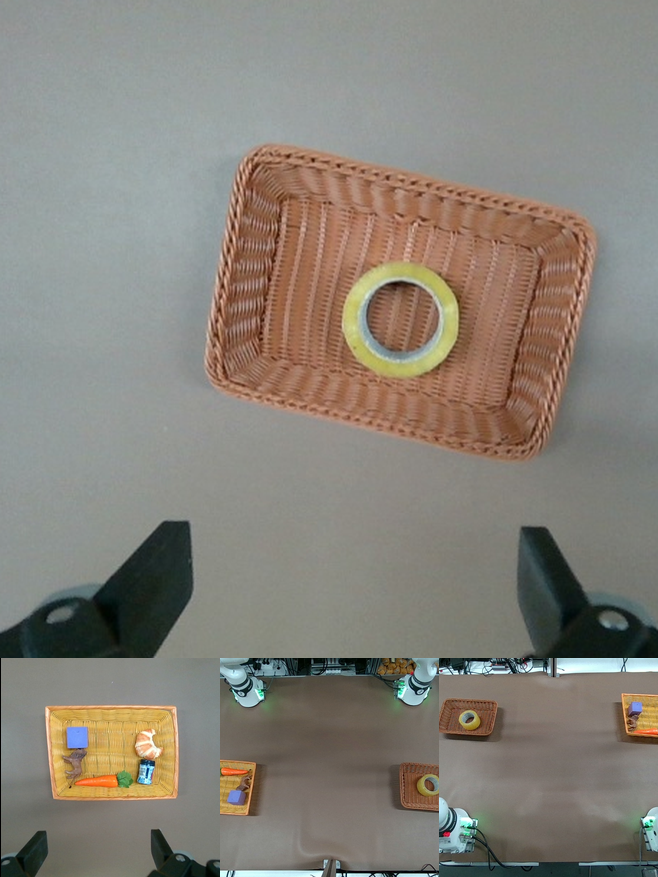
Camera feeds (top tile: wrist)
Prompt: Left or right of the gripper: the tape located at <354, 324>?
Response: left

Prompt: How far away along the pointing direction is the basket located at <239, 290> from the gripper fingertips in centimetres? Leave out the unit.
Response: 40.1

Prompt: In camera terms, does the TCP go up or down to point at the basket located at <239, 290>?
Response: up

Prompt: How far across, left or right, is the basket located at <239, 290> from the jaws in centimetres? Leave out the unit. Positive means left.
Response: 14.2

